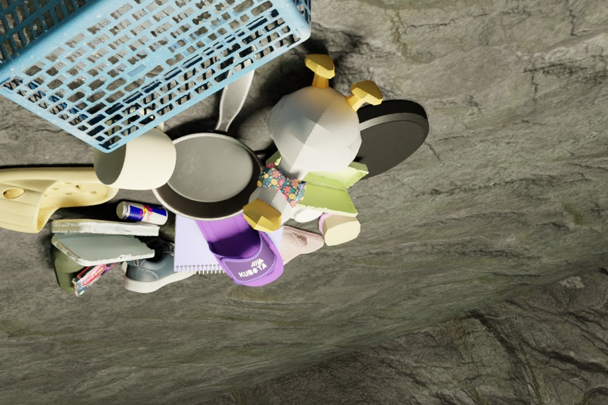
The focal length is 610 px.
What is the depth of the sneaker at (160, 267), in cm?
125.1
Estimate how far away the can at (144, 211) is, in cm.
111.8
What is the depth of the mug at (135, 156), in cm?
88.9
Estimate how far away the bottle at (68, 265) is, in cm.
116.9
